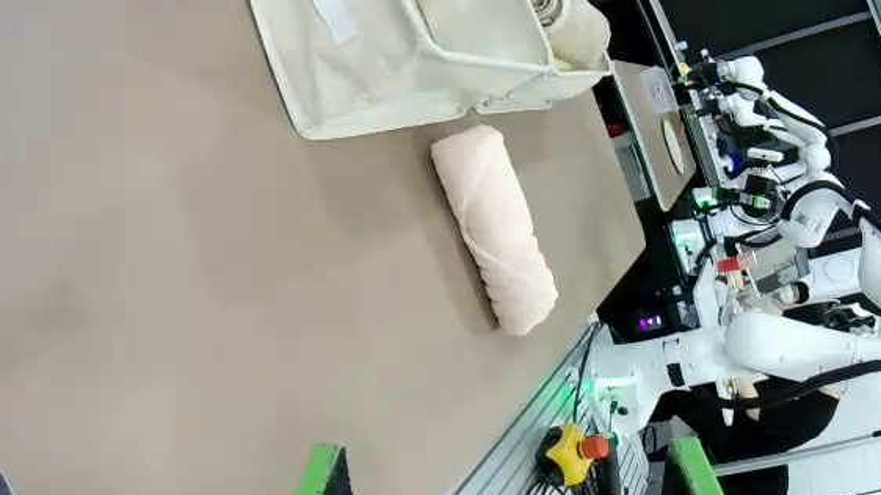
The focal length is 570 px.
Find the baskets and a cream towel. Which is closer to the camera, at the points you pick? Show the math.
Baskets: at (362, 22), depth ≈ 36.7 cm
Cream towel: at (494, 231), depth ≈ 55.7 cm
Comparison: 36.7 < 55.7
Closer to the camera: baskets
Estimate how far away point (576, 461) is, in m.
0.879
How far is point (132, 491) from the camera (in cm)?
25.0
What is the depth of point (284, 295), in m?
0.377
